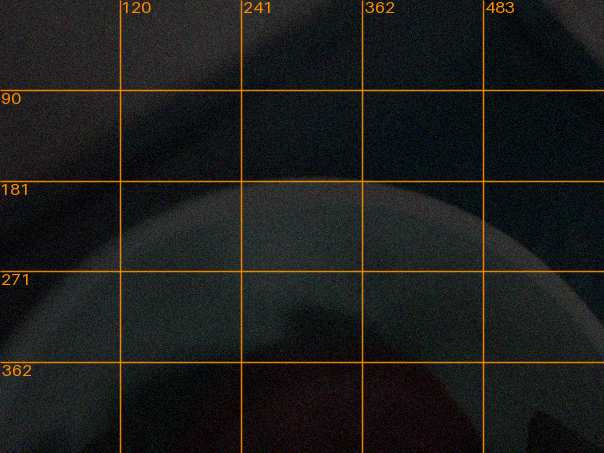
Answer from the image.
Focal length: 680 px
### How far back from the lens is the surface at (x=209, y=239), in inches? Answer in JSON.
{"answer_in": 5.4}

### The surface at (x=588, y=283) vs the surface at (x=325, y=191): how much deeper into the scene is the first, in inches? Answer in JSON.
{"answer_in": 2.2}

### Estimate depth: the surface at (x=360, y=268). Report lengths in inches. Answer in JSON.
{"answer_in": 6.2}

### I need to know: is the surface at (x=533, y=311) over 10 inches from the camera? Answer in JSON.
{"answer": false}

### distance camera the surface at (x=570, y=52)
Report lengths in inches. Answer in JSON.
{"answer_in": 8.5}

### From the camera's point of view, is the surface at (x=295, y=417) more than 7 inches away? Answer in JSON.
{"answer": false}

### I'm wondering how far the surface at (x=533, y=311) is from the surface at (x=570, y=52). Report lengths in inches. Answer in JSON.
{"answer_in": 4.5}

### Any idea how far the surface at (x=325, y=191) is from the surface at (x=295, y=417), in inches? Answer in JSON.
{"answer_in": 1.8}

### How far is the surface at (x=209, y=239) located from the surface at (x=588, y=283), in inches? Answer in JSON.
{"answer_in": 4.5}

